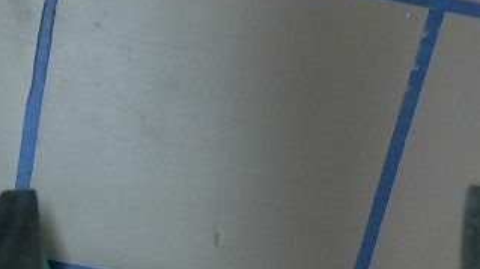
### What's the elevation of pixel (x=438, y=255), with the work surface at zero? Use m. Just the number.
0.000

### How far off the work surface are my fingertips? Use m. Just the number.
0.286

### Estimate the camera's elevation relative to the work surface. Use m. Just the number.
0.430

